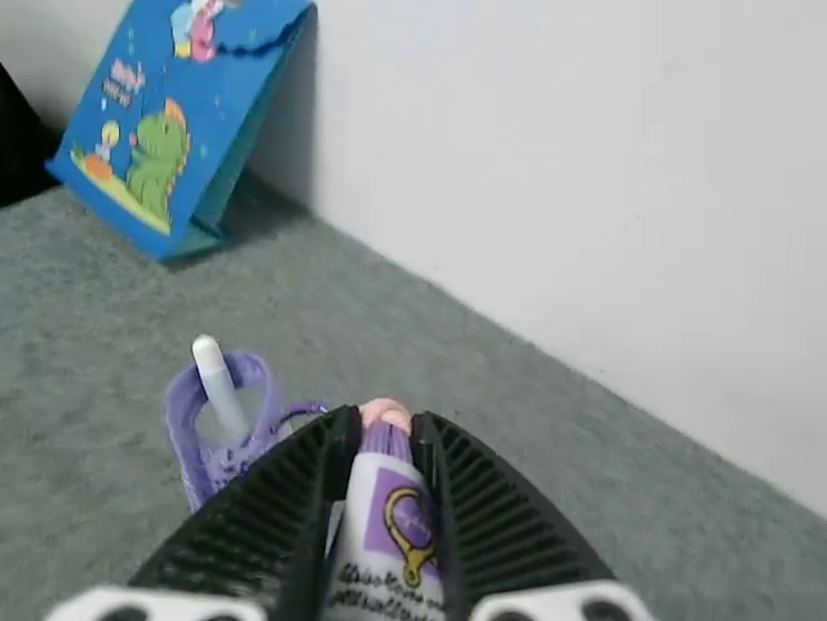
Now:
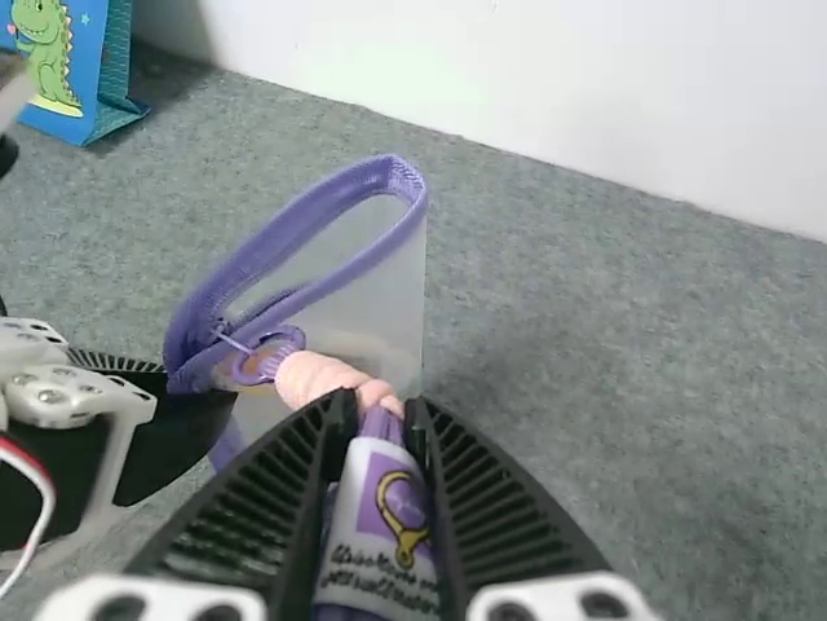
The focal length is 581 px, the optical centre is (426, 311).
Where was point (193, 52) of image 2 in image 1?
[294, 196]
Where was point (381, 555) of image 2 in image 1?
moved
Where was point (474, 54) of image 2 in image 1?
[569, 280]
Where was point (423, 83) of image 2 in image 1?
[508, 288]
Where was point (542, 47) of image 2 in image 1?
[641, 294]
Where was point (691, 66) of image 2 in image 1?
[798, 360]
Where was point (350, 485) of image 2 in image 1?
moved
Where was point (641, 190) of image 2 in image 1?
[714, 459]
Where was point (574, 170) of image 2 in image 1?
[644, 414]
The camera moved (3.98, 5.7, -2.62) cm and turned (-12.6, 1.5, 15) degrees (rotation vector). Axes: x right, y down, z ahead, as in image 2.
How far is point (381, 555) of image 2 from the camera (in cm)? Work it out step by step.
Match in image 1: it moved, so can't triangulate
Depth by eye ~ 9.6 cm
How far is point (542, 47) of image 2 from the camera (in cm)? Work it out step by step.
Match in image 1: (641, 294)
Lens distortion: small
Without the rotation = (641, 294) rotated by (12.6, -1.5, -15) degrees = (603, 109)
Parallax in y = 109 - 47 = 62 px
Pixels from centre = 109 - 311 = -202 px
Depth = (focal length * move down - pixels from centre * move ahead) / parallax = (581 * 5.7 - (-202) * (-2.62)) / 62 = (3311.7 - 529.24) / 62 = 2782.46 / 62 = 44.9 cm
